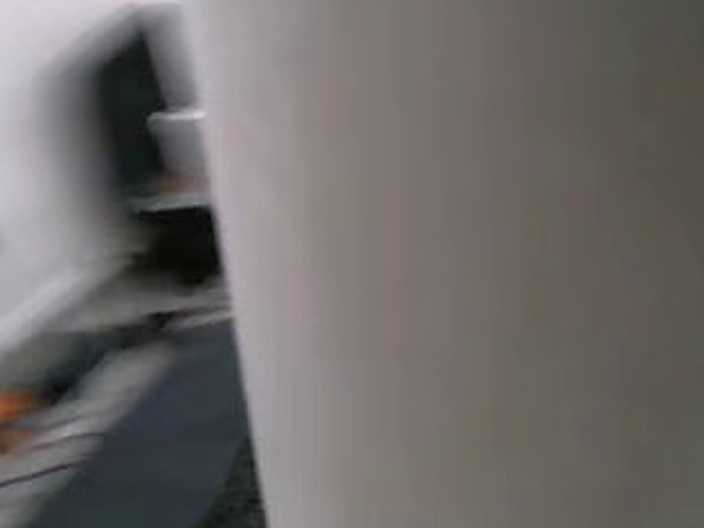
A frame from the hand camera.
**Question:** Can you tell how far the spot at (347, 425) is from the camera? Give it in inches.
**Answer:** about 2.2 inches

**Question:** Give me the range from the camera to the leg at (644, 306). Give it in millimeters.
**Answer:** about 46 millimeters

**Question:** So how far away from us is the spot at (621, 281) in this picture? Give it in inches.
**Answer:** about 1.8 inches

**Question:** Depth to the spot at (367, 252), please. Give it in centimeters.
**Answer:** about 5.1 centimeters

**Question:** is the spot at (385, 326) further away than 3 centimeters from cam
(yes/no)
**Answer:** yes

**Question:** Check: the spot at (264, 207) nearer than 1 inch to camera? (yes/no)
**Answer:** no

